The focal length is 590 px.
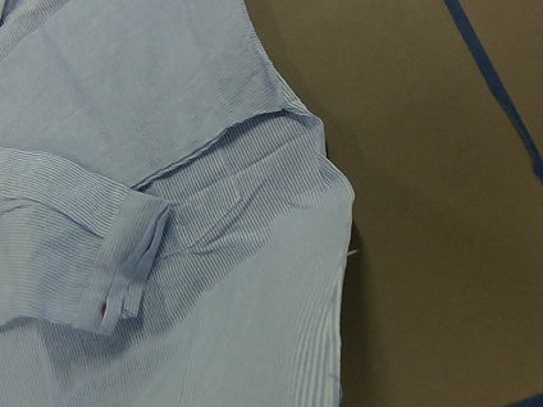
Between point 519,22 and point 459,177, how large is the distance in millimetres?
125

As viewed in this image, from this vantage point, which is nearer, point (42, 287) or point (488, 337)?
point (488, 337)

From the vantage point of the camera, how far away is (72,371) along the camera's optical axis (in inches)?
18.65

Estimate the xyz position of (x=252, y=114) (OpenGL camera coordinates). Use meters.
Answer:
(-0.015, 0.071, -0.470)

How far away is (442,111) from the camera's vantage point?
44.0cm

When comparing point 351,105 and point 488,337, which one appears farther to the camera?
point 351,105

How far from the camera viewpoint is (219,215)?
46.7 cm

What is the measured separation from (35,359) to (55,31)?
282mm

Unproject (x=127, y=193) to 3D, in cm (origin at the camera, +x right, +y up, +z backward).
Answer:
(-11.8, 0.8, -48.5)

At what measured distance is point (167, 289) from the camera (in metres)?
0.466

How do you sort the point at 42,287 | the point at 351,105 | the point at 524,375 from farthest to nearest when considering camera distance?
the point at 42,287, the point at 351,105, the point at 524,375

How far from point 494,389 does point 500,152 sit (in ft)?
0.537

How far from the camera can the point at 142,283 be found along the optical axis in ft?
1.546

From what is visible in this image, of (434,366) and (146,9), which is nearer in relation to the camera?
(434,366)

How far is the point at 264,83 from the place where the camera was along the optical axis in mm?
472

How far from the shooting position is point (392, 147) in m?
0.444

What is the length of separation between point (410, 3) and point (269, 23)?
0.371 ft

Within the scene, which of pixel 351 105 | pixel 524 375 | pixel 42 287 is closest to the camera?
pixel 524 375

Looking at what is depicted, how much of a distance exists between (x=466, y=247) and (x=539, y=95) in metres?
0.122

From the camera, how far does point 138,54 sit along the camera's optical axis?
1.646ft

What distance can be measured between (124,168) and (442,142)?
0.831 feet

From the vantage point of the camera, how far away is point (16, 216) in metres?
0.503

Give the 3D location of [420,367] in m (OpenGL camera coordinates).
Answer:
(0.104, -0.114, -0.416)
